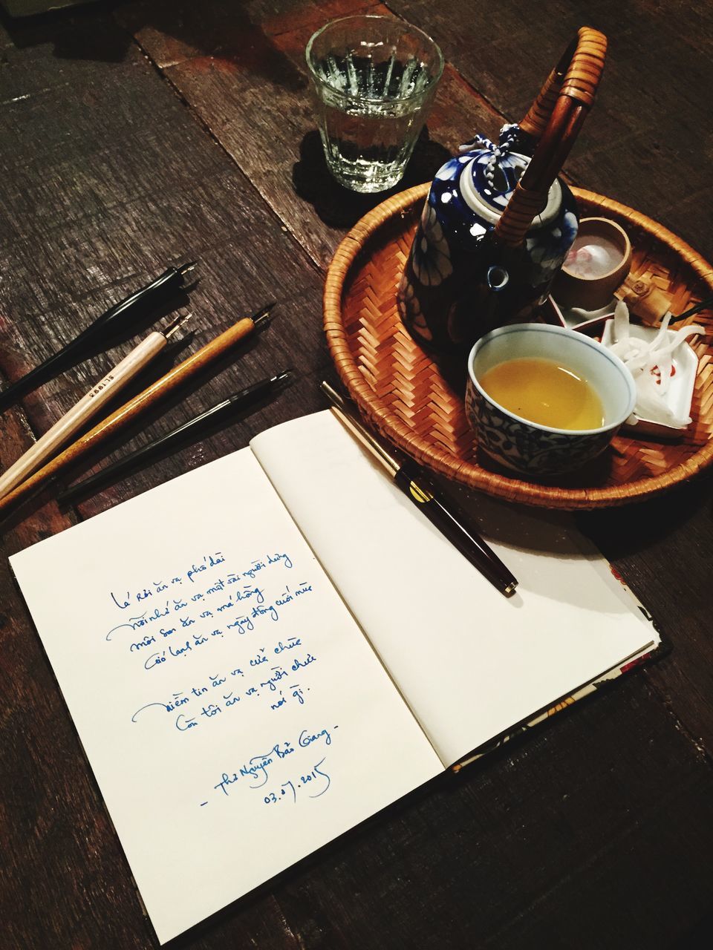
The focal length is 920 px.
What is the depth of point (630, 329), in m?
0.486
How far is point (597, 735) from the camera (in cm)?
39.9
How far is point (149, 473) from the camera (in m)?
0.453
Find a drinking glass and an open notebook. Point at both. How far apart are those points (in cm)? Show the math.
Drinking glass: pixel (370, 96), depth ≈ 57.4 cm
Open notebook: pixel (301, 654), depth ≈ 40.4 cm
Difference in the image plane ≈ 31.8 cm
Depth difference = 57.4 − 40.4 = 17.0 cm
Straight-line distance = √(difference in the image plane² + depth difference²) = √(31.8² + 17.0²) = 36.1 cm
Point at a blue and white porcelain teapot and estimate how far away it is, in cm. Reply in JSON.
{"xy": [500, 214], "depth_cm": 41.1}
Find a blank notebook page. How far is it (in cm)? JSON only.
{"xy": [448, 596], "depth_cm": 41.8}
